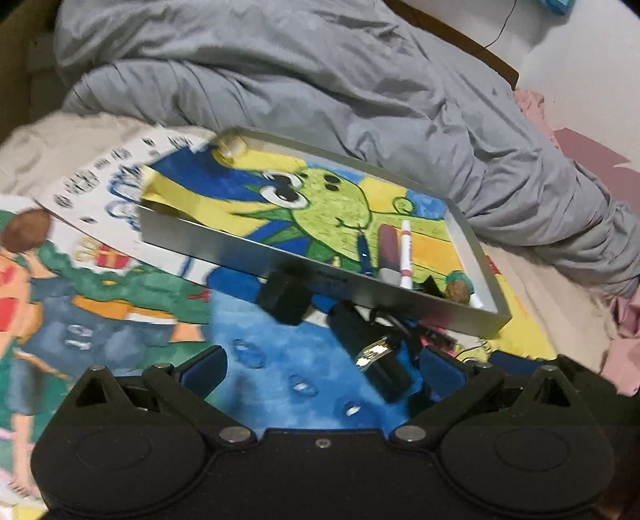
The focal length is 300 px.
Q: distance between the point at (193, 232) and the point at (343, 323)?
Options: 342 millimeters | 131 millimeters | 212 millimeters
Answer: 131 millimeters
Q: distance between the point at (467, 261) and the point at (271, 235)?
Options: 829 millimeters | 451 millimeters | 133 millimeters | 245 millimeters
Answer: 245 millimeters
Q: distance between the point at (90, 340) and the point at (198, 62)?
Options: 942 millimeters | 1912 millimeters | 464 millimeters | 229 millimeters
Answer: 464 millimeters
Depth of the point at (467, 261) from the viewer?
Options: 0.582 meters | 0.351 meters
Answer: 0.351 meters
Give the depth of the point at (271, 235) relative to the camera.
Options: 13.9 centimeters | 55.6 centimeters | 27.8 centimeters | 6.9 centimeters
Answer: 27.8 centimeters
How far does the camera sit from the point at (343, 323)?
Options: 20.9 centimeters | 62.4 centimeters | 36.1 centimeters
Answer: 20.9 centimeters
